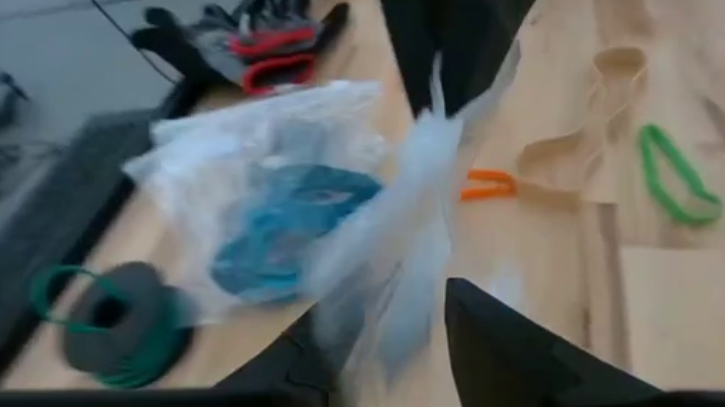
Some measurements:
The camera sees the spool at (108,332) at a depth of 253 millimetres.
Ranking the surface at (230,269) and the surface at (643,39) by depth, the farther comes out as the surface at (643,39).
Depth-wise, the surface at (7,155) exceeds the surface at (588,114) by 1738 millimetres.
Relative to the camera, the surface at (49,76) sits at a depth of 2518 millimetres.
